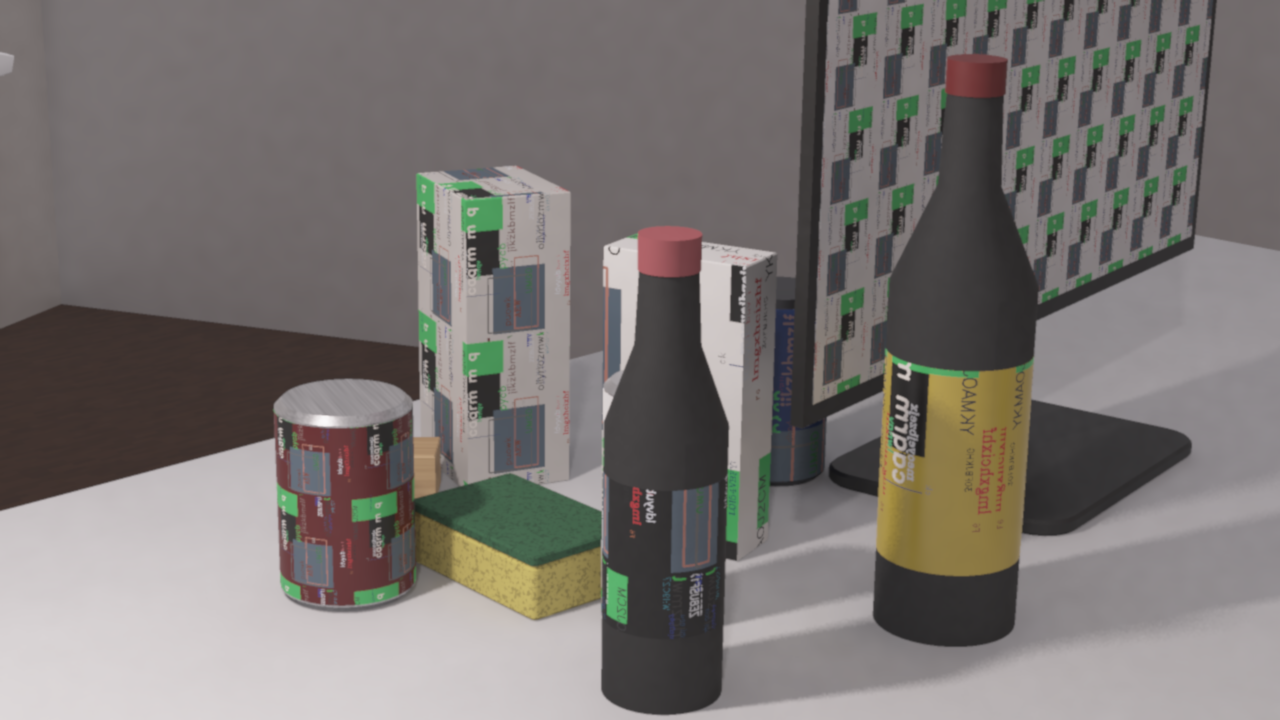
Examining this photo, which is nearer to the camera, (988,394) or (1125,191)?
(988,394)

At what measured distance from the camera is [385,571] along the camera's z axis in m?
1.11

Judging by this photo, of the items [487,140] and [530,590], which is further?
[487,140]

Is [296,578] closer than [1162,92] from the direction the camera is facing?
Yes

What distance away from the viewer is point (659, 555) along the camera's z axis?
97.9 centimetres

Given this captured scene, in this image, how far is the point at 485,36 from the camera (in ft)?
13.88

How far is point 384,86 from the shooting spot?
14.237 feet

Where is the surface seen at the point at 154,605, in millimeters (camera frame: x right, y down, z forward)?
(-261, 132, 1120)

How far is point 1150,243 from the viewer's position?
1466 millimetres

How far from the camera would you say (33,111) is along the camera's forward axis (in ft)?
15.06

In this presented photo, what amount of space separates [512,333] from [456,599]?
20.3 cm

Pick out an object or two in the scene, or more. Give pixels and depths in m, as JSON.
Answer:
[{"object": "bottle", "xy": [957, 389], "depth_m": 1.043}, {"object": "monitor", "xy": [1063, 185], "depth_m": 1.331}]

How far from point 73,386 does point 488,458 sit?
306.4 centimetres

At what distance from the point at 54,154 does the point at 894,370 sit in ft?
12.82

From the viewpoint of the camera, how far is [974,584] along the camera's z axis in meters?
1.07

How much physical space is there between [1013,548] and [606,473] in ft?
0.77

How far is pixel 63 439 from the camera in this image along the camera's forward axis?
12.654 ft

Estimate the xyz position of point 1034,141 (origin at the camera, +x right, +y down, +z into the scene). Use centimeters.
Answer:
(24.4, -13.5, 128.5)
